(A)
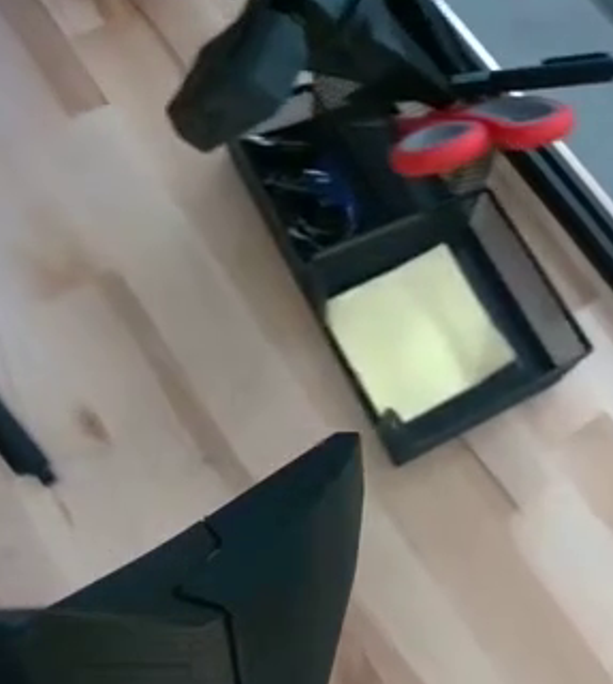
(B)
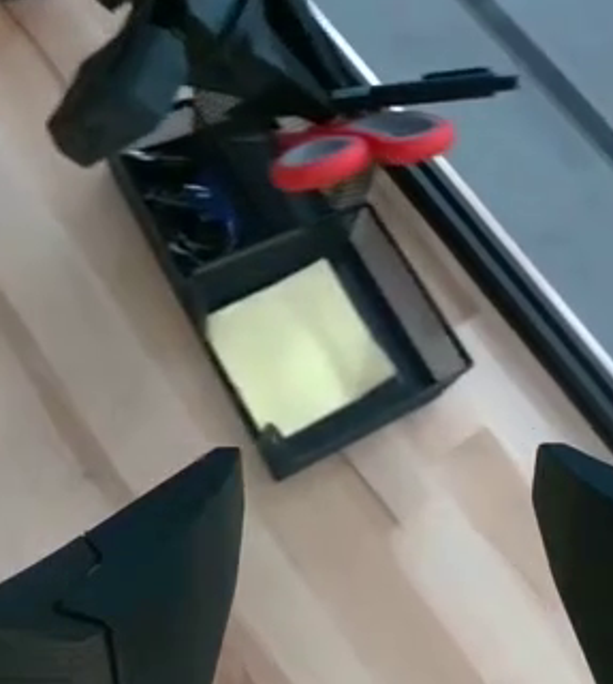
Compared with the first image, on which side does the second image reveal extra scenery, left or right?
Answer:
right
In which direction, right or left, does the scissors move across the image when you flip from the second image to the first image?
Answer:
right
